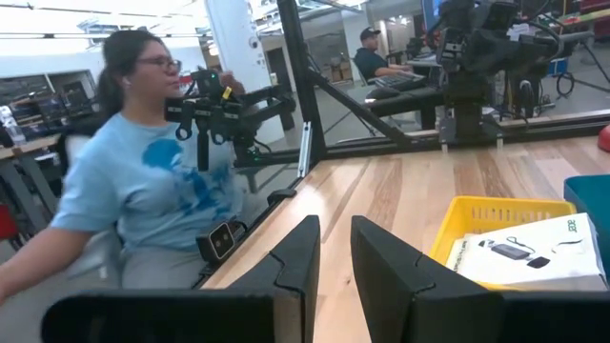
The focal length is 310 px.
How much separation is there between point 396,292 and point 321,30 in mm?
4264

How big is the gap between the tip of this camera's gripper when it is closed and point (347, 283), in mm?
279

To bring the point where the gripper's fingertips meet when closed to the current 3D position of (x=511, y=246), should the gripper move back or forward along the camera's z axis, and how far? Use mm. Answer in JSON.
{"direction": "forward", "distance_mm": 175}

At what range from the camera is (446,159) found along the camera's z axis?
64.7cm

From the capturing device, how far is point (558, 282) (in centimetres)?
23.0

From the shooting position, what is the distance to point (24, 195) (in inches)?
87.32

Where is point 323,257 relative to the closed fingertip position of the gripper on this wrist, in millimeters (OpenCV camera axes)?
(13, 94, 314)

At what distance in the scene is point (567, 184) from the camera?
33.9 centimetres

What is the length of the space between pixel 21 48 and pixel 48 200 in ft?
7.842

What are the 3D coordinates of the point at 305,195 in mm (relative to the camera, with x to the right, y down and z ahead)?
(-1, 43, 636)

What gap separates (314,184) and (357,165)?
0.125m

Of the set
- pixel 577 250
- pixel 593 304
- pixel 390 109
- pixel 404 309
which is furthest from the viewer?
pixel 390 109

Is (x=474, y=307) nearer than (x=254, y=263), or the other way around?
(x=474, y=307)

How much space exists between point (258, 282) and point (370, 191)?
0.543m

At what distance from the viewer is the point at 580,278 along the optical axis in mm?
221

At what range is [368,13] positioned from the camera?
12.296 feet

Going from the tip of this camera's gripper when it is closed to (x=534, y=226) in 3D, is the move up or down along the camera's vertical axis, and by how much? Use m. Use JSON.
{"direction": "down", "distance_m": 0.029}

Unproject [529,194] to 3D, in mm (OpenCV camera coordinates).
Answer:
(329, 29, 454)

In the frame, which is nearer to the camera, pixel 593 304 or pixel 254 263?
pixel 593 304

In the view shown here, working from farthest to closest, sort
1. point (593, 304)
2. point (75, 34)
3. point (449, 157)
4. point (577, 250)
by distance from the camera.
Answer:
point (75, 34) → point (449, 157) → point (577, 250) → point (593, 304)

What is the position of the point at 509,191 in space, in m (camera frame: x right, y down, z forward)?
(0.315, 0.025, 0.478)

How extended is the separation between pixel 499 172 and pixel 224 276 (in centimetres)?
48.7

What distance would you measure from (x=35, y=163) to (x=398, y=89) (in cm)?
261.1

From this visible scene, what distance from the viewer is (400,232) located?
44.0 centimetres

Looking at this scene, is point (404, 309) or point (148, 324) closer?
point (148, 324)

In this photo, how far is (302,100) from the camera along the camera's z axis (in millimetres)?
783

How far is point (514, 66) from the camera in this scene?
1.595ft
